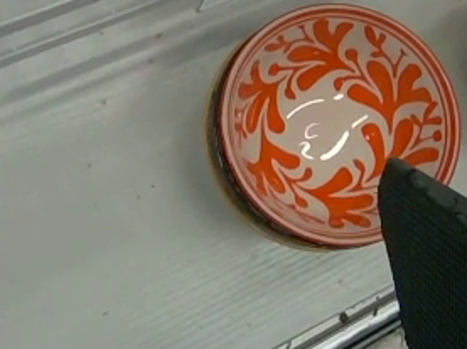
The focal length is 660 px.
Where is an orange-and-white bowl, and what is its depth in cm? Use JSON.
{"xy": [334, 90], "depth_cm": 35.2}
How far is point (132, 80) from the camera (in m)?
0.377
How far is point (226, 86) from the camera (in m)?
0.309
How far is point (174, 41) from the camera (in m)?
0.386
